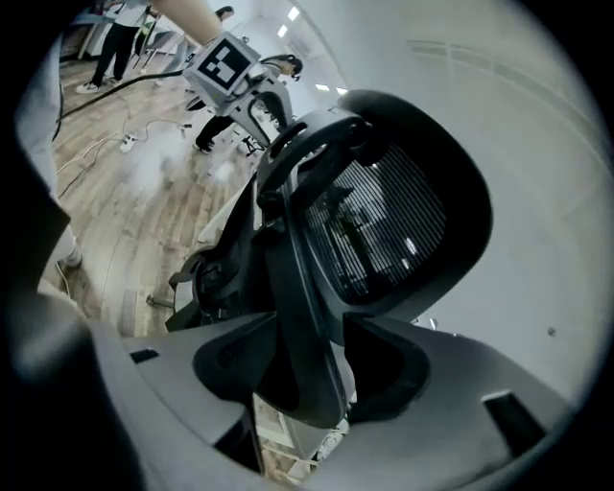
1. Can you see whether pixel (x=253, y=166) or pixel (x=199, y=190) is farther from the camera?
Pixel (x=253, y=166).
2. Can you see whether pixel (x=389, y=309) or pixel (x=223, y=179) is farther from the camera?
Pixel (x=223, y=179).
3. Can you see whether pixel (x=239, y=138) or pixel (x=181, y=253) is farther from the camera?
Pixel (x=239, y=138).
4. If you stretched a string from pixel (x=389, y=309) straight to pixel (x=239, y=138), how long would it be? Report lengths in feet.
About 5.9ft.
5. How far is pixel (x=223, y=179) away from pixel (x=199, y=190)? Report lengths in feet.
About 1.6ft.
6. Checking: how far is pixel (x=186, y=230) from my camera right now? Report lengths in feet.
About 3.1ft.
